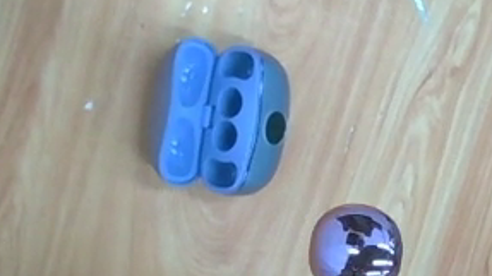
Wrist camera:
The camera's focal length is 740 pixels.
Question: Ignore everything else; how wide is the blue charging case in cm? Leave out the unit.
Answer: 5.7

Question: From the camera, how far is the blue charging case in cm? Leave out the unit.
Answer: 31.6

